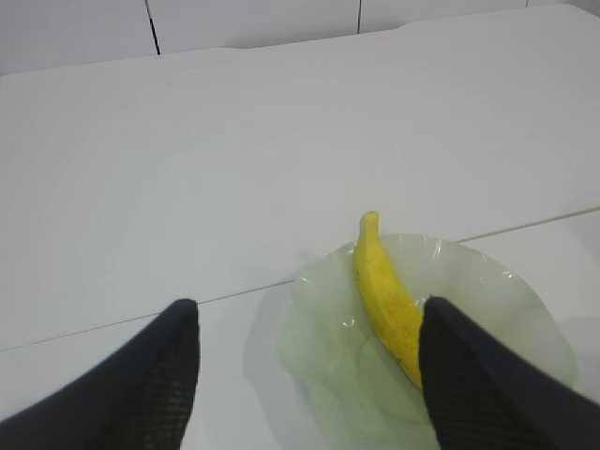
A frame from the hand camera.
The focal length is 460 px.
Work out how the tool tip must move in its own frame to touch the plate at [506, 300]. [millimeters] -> You'd move 171mm to the right, 141mm down and 241mm forward.
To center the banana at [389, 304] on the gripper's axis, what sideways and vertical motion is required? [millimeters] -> Go 72mm to the right and 145mm down.
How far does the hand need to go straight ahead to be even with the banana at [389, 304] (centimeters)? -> Approx. 24.0cm.
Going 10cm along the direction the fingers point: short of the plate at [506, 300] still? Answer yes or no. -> yes
